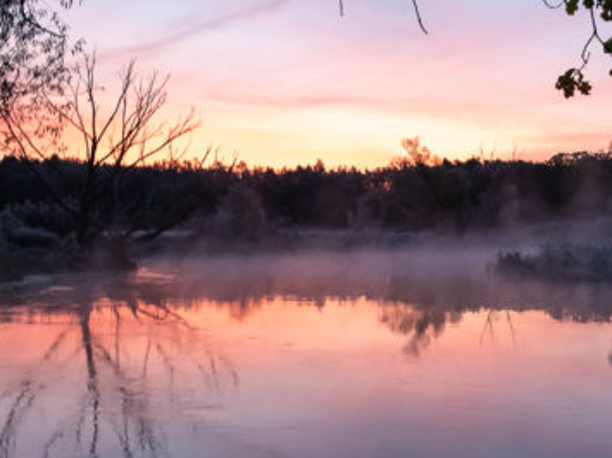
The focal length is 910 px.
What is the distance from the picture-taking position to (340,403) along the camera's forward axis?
24.0 feet

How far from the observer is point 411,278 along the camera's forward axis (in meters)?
19.3

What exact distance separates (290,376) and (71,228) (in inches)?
728

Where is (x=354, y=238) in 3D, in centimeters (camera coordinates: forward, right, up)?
(3291, 177, -33)

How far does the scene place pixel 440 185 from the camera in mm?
36672

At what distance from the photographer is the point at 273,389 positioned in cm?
792

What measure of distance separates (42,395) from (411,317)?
589cm

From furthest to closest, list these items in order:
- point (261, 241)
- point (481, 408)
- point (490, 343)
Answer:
point (261, 241) > point (490, 343) > point (481, 408)

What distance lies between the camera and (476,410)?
6.90 meters

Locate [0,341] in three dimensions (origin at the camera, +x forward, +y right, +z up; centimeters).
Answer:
(1112, -357, -132)

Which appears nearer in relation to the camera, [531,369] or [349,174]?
[531,369]

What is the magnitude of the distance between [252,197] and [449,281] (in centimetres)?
1704

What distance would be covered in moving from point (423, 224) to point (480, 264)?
13500 millimetres

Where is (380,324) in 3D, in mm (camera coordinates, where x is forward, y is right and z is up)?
(11925, 977, -1244)

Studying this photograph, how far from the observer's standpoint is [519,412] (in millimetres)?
6779

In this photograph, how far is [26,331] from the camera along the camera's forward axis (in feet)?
39.4

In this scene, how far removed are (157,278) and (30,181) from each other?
23785 millimetres

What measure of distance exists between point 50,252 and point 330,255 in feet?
27.6

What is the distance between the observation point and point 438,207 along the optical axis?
3616cm

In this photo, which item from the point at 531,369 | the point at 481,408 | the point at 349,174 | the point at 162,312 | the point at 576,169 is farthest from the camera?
the point at 349,174

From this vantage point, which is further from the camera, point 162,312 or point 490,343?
point 162,312

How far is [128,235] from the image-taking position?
947 inches

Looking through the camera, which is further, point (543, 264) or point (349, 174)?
point (349, 174)
